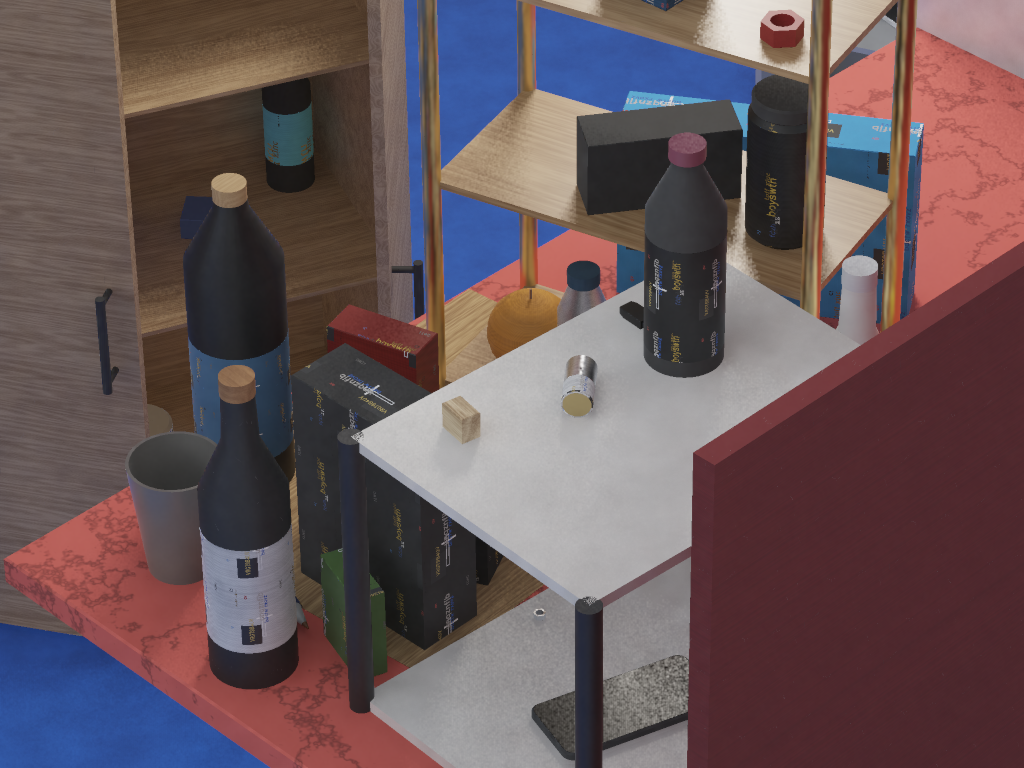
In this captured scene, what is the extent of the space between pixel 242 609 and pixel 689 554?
0.440m

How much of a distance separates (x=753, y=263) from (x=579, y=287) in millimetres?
192

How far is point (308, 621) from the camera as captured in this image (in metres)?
3.572

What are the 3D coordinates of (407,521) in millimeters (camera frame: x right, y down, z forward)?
(-87, 115, 3468)

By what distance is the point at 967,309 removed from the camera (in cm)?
296.8

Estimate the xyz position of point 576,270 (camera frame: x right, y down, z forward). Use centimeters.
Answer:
(5.8, -10.1, 372.3)

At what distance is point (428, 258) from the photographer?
374.8cm

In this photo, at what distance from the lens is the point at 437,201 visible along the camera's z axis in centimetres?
371.1

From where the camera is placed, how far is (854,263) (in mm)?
3468

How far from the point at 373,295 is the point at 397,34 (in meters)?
0.534

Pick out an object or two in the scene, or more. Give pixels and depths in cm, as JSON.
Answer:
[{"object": "nut", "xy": [782, 28], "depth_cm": 345.6}, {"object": "block", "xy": [461, 419], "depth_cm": 329.0}]

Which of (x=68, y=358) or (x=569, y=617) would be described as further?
(x=68, y=358)

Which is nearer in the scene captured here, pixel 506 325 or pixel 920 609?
pixel 920 609

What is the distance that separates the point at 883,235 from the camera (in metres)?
3.849

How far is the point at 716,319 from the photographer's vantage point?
3351 millimetres

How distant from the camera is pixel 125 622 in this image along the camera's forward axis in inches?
140.70

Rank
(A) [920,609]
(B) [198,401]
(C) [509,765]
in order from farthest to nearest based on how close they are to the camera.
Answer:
(B) [198,401] → (C) [509,765] → (A) [920,609]

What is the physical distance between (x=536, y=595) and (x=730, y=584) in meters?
0.698
